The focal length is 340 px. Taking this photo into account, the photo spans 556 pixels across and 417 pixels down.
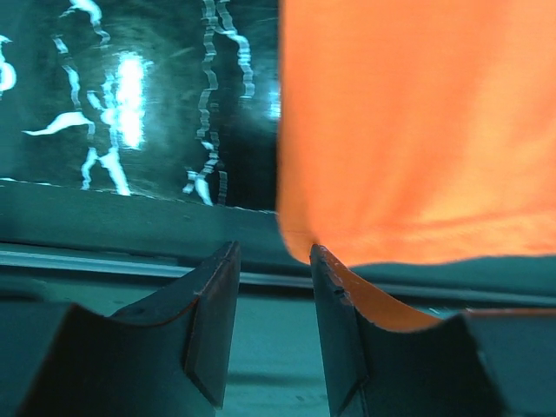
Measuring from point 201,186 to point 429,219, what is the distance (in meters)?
0.100

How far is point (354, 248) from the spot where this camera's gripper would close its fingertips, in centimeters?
3.8

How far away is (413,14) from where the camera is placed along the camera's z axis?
0.123 metres

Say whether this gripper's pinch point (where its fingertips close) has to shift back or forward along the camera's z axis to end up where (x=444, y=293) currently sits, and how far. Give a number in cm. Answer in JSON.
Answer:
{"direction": "forward", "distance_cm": 4.7}

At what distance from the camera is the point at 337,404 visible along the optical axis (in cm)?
8.5

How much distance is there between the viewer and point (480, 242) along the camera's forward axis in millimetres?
156

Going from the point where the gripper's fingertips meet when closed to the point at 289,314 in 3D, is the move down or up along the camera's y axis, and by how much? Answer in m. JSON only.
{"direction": "down", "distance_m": 0.033}

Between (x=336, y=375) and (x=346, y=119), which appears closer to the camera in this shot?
(x=336, y=375)

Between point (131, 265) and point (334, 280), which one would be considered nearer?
point (334, 280)

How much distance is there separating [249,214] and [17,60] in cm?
10.5

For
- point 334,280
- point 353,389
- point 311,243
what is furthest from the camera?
point 311,243

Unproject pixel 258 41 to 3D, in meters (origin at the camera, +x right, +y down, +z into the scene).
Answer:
(-0.008, -0.064, 0.127)

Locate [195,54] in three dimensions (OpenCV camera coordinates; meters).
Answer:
(-0.031, -0.059, 0.126)

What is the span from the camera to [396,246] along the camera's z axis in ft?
0.507

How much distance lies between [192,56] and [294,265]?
0.353ft

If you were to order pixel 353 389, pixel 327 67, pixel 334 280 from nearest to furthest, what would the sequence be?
pixel 353 389
pixel 334 280
pixel 327 67

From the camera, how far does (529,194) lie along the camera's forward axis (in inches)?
6.02

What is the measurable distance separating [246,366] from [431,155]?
137 millimetres

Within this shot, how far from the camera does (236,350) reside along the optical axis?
173 mm

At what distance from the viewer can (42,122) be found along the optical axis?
0.126m

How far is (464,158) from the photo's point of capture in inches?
5.55

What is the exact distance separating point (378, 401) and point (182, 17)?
0.132 m

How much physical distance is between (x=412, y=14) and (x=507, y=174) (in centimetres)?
8.0

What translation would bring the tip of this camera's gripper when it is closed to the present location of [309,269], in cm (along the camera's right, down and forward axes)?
(1.8, 1.1, 2.9)

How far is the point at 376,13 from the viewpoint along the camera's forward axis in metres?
0.123

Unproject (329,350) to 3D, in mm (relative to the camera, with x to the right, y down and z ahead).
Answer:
(15, 40, 97)

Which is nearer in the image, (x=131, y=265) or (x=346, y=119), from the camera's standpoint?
(x=346, y=119)
